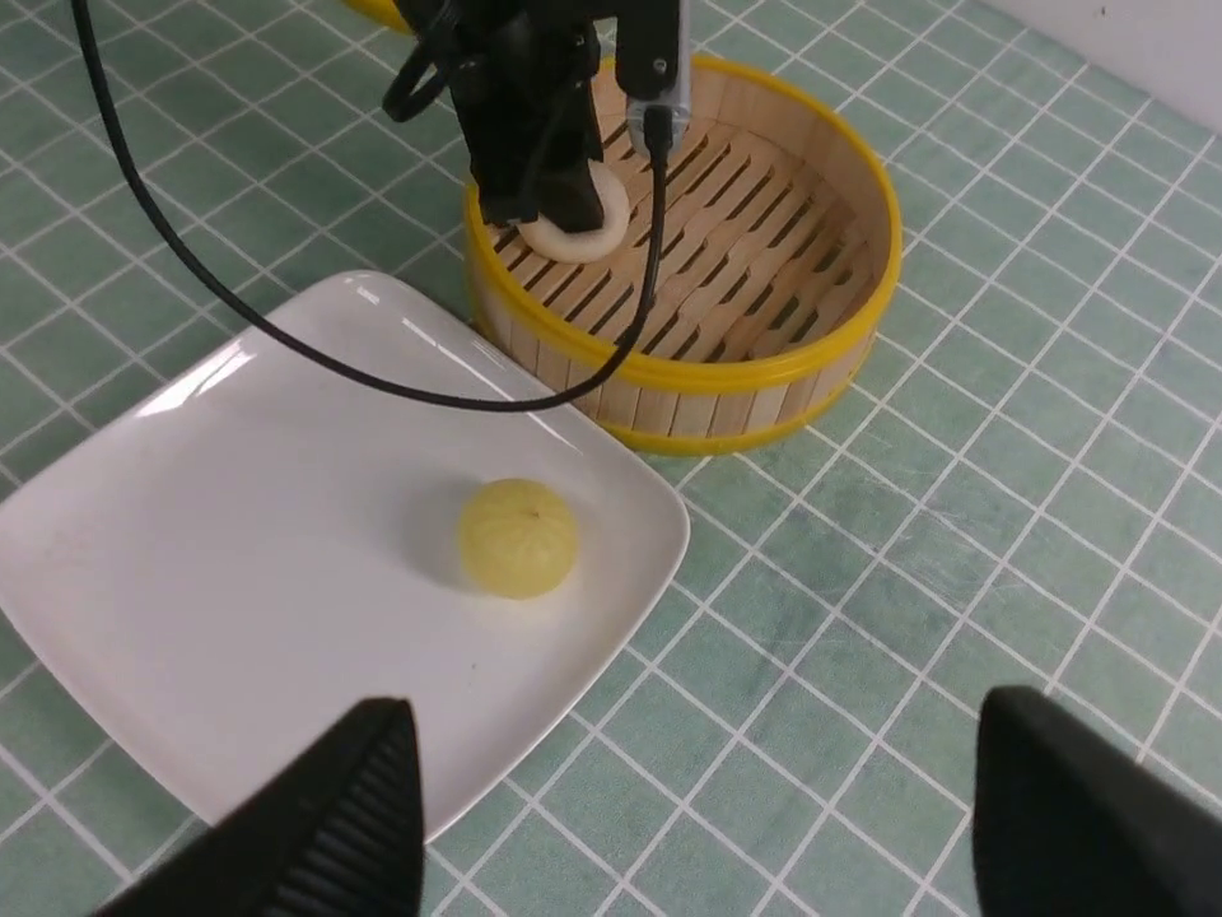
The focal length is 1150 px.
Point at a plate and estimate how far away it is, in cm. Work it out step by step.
Location: (219, 562)
Edge pixels: (134, 758), (478, 414)
Size in the image = √((478 − 134)² + (758 − 414)²) = 486 px
True size ≈ 21.5 cm
Distance = focal length × true size ÷ size in the image = 1150 × 21.5 ÷ 486 = 50.9 cm
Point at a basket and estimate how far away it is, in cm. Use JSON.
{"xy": [779, 271], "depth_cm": 62.1}
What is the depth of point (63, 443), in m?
0.538
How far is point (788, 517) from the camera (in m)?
0.569
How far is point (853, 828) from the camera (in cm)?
48.8
